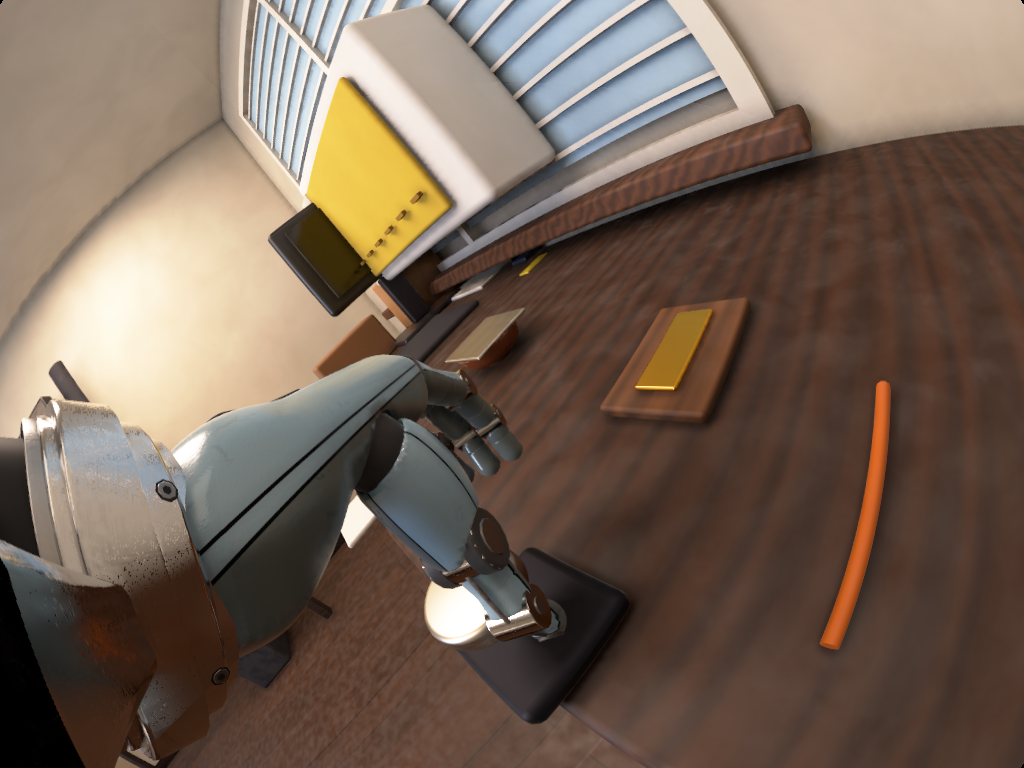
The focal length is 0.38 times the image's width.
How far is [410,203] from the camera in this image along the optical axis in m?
0.758

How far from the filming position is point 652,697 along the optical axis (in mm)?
130

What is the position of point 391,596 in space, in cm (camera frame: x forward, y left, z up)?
(149.3, 54.4, -95.9)

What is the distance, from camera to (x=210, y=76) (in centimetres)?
115.9

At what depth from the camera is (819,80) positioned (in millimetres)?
326

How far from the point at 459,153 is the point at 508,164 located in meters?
0.103

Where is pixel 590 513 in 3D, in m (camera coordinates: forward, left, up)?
(0.251, -0.054, -0.089)

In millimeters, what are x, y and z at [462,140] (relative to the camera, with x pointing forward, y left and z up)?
(602, 91, 446)

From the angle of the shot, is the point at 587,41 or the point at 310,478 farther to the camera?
the point at 587,41

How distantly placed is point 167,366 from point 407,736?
2.176 m

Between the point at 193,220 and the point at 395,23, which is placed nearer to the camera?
the point at 395,23

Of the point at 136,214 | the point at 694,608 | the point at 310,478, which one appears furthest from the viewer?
the point at 136,214

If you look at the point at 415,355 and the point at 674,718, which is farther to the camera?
the point at 415,355

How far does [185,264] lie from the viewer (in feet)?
5.254

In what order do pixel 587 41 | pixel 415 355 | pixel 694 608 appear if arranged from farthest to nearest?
pixel 415 355, pixel 587 41, pixel 694 608

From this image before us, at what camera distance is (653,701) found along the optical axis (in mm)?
128

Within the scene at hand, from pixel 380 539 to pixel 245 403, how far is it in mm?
1110

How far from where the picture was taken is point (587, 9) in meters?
0.435

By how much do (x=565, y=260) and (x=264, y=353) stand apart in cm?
193.5

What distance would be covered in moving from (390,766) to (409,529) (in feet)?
4.686

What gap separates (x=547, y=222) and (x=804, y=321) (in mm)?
638

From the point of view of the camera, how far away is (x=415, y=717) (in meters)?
0.908

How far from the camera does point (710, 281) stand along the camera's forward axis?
0.368 metres
